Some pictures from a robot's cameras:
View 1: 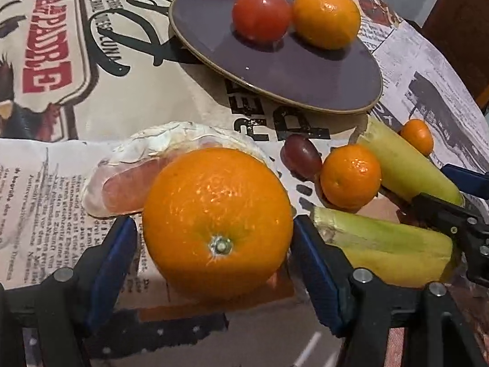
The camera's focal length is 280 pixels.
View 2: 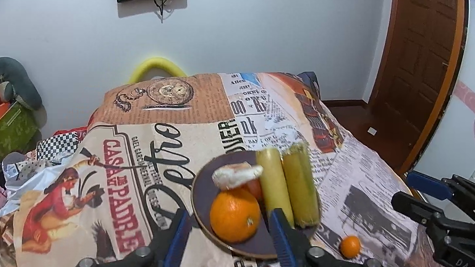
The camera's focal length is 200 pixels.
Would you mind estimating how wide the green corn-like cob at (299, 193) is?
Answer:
3.5 centimetres, roughly.
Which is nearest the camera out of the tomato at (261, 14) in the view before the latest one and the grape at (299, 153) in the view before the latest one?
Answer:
the grape
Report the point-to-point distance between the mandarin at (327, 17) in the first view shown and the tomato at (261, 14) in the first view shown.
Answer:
I get 6.3 centimetres.
